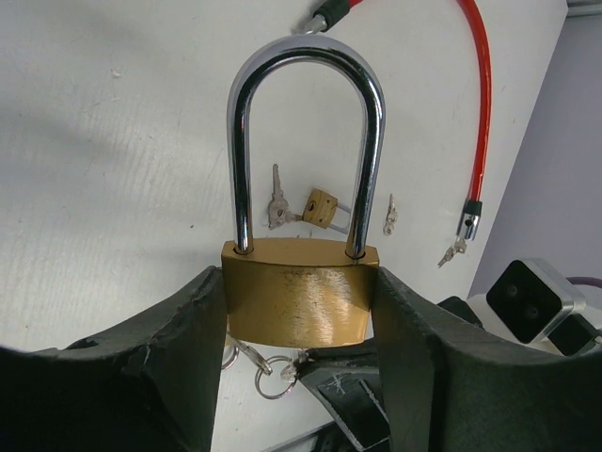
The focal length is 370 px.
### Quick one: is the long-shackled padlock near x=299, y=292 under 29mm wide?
No

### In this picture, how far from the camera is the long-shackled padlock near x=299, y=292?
5.2in

